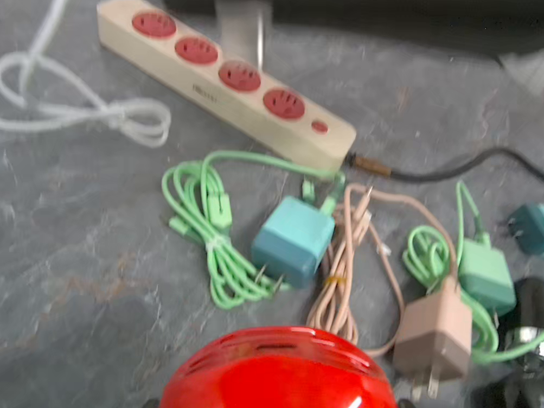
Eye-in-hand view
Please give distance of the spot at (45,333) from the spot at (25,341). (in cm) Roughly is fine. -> Looks like 1 centimeter.
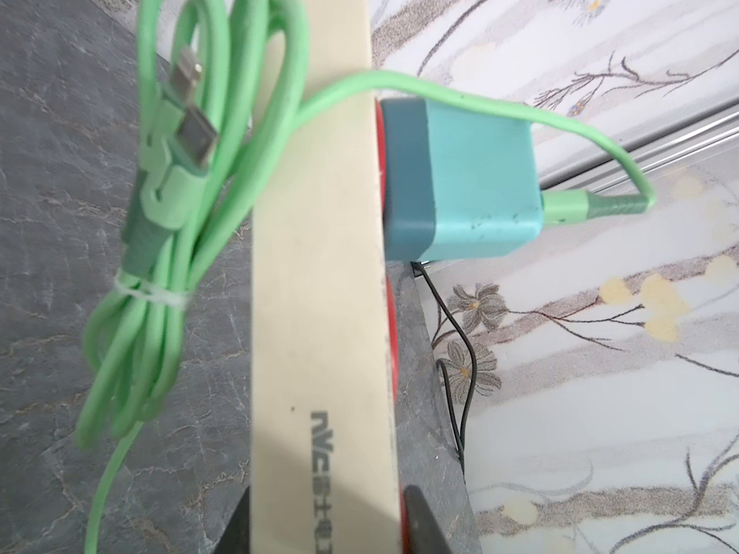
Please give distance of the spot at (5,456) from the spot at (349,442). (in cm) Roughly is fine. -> Looks like 15 centimeters.
